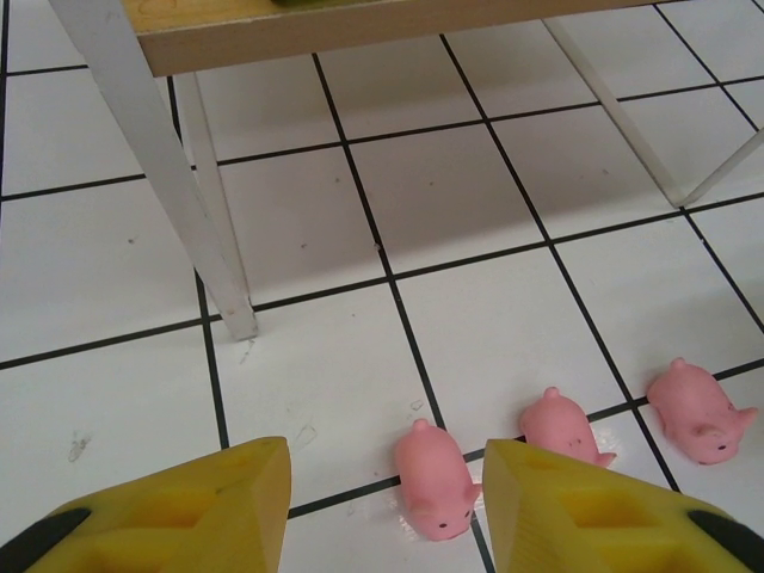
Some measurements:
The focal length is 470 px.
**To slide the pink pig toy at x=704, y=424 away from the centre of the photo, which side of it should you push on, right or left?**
left

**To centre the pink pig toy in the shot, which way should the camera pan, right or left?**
right

